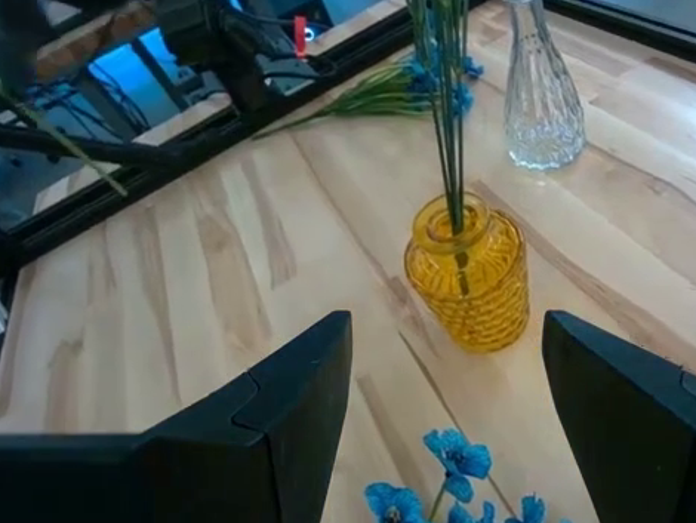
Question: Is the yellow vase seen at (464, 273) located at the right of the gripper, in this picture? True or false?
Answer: true

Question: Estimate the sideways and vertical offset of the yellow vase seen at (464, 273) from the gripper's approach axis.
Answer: right 17 millimetres and down 48 millimetres

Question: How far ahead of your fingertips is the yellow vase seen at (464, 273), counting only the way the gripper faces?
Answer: 149 millimetres

